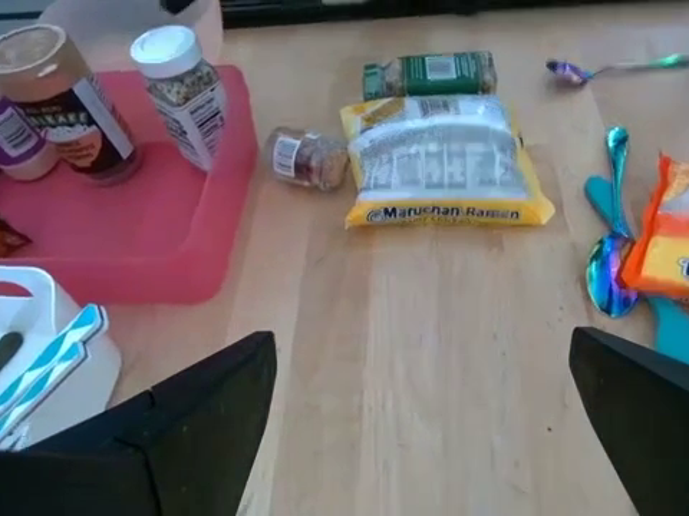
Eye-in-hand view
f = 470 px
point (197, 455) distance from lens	0.07 meters
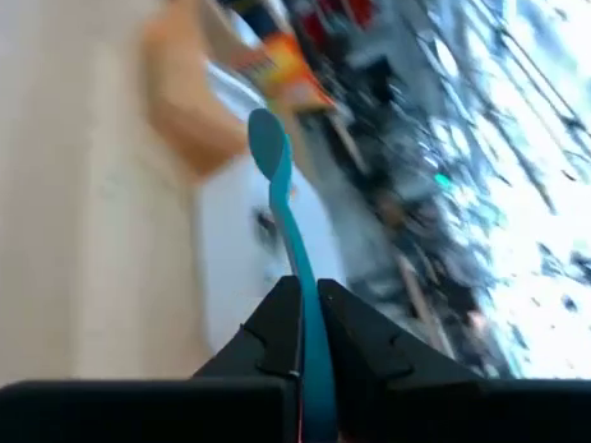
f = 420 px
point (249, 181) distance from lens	0.35 meters
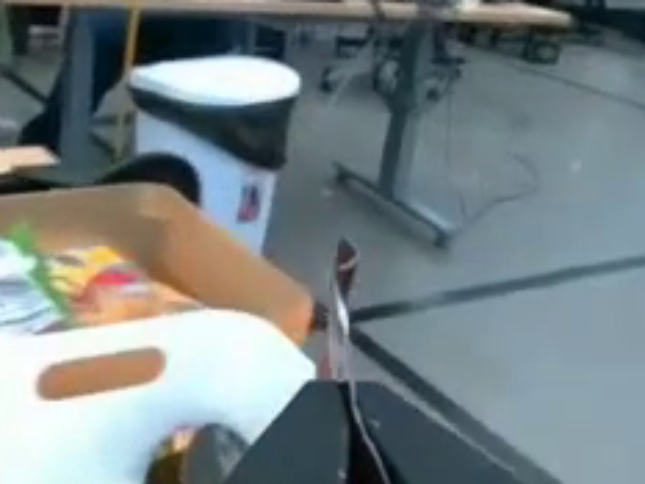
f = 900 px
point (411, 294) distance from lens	2.64 meters
